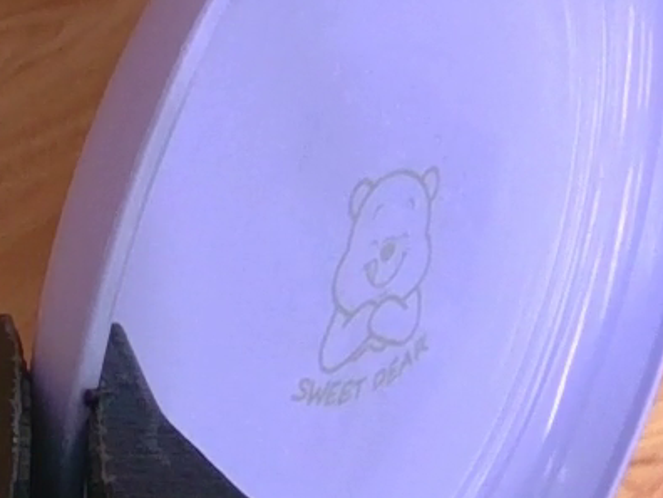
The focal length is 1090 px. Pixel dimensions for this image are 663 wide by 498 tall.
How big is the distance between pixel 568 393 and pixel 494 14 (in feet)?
0.28

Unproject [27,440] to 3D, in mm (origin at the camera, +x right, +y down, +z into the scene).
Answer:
(-27, 17, 96)

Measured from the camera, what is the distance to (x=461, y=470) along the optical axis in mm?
226

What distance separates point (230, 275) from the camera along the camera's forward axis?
0.534 ft

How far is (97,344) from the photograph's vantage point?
0.371ft

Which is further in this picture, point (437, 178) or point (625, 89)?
point (625, 89)

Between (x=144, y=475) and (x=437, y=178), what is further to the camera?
(x=437, y=178)

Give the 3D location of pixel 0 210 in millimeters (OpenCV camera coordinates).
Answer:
(-69, -8, 219)

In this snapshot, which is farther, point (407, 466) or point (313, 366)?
point (407, 466)

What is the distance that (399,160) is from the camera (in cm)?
18.7

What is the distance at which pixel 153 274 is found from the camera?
14.9 centimetres

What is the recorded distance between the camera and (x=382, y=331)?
0.20 m

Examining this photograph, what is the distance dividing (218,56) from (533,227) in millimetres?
93

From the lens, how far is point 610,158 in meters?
0.23

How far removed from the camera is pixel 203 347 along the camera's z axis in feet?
0.53

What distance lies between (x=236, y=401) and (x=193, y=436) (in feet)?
0.03

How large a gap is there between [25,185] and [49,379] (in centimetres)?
11.6

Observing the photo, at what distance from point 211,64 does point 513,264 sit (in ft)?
0.30

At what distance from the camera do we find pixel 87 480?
0.290ft

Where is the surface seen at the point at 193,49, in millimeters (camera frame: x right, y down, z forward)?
(-15, -21, 115)

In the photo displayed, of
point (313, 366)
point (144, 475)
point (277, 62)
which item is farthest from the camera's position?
point (313, 366)

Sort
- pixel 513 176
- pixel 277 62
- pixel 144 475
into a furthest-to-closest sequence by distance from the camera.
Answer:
pixel 513 176 > pixel 277 62 > pixel 144 475

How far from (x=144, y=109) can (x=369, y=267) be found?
0.264 ft
